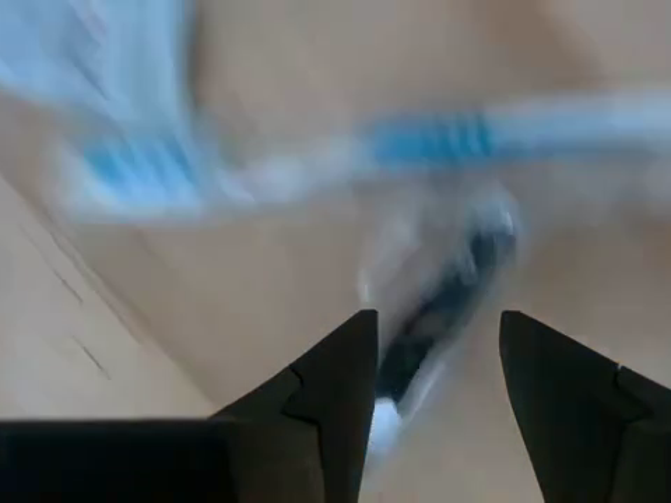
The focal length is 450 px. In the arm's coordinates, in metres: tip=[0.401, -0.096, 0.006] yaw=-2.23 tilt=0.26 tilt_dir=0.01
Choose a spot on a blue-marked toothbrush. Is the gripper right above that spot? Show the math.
Blue-marked toothbrush: at (510, 133)
Going straight down, the gripper lands at: (446, 319)
Error right in the picture ~ 0.015 m
Error up in the picture ~ 0.048 m
Picture right, in the arm's axes = (cos(yaw), sin(yaw)) = (cos(-2.23), sin(-2.23)) = (-0.612, -0.790)
Picture up, in the arm's axes = (-sin(yaw), cos(yaw)) = (0.790, -0.612)
Move = error right * picture right + error up * picture up = 0.015 * (-0.612, -0.790) + 0.048 * (0.790, -0.612) = (0.029, -0.041) m
New position = tip + move = (0.401, -0.096) + (0.029, -0.041) = (0.430, -0.137) m
Distance to move = sqrt(0.029**2 + (-0.041)**2) = 0.050 m
Lined up (within 0.02 m)? 0.050 >= 0.02, so no
